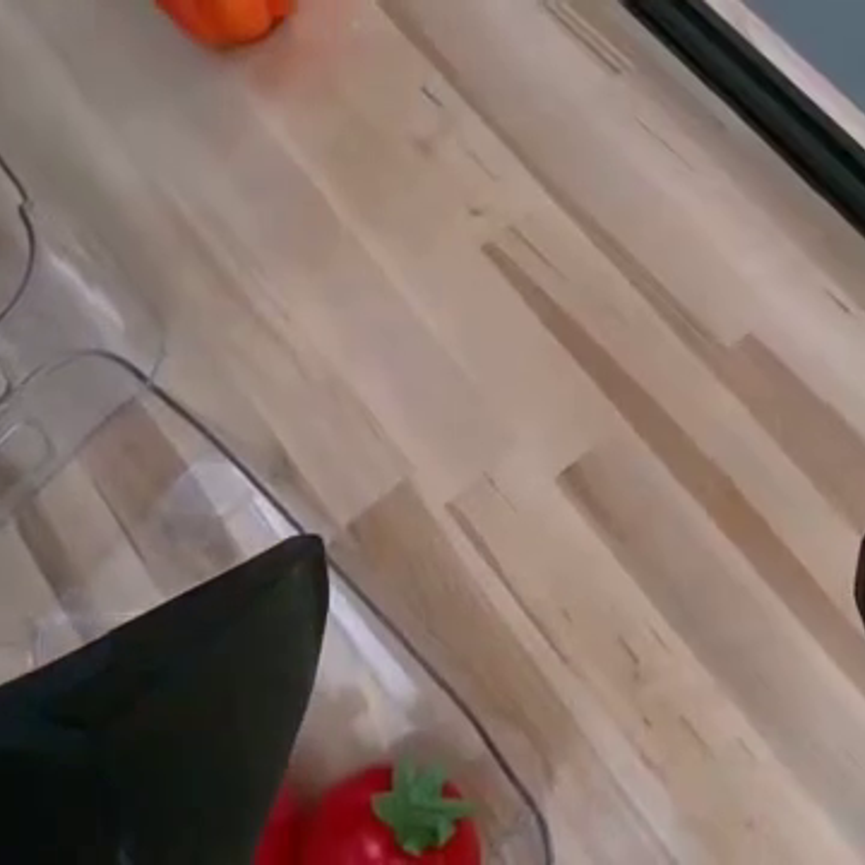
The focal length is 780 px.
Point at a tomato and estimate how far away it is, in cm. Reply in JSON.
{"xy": [392, 815], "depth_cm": 27.7}
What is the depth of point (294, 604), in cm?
9.3
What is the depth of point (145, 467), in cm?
38.3
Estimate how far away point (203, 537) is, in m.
0.372
